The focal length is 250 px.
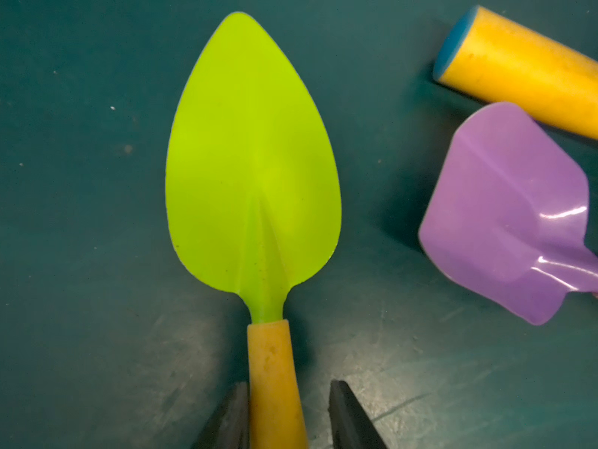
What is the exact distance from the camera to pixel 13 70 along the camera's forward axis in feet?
0.34

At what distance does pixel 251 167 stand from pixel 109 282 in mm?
75

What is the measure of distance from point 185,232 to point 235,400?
0.191ft

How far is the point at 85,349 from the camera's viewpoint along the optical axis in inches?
3.83

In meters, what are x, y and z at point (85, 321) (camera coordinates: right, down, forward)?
(-0.089, 0.038, 0.098)

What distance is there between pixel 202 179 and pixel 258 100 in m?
0.04

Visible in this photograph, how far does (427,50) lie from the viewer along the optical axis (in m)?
0.13

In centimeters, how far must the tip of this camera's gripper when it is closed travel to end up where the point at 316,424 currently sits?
3.0

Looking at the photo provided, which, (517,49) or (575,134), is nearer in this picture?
(517,49)

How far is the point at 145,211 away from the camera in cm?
10.5

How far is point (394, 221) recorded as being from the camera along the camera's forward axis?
0.12 metres

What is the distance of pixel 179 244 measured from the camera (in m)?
0.10

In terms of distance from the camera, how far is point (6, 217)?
99 mm

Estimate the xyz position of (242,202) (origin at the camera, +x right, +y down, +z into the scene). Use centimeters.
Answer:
(-2.2, -0.7, 9.7)

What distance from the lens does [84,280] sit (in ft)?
0.33

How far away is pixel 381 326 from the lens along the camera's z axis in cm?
11.2

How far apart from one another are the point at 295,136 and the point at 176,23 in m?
0.07

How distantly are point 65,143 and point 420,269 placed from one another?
164 millimetres

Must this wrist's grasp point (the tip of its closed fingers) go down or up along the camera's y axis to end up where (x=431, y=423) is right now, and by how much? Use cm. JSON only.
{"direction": "down", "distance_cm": 2.8}

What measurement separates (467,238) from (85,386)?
0.17 m

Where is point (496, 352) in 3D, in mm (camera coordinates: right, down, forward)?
(93, 57, 119)

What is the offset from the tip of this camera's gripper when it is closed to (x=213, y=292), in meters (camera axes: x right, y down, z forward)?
(-0.033, -0.030, 0.013)

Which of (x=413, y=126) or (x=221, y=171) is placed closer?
(x=221, y=171)

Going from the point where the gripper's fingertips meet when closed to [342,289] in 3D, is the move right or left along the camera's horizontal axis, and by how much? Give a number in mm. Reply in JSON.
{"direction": "right", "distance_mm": 23}
